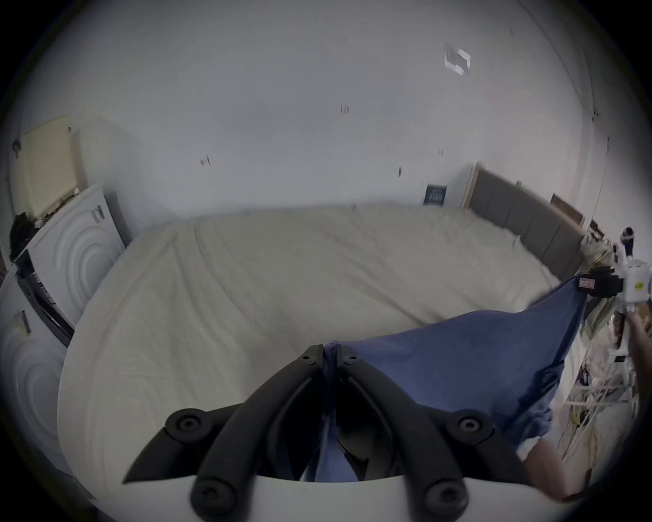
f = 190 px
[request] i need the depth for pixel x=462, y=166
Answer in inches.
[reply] 38.2 in.
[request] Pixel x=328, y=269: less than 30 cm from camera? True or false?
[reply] False.
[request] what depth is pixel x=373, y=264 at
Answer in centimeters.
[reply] 56.3 cm.
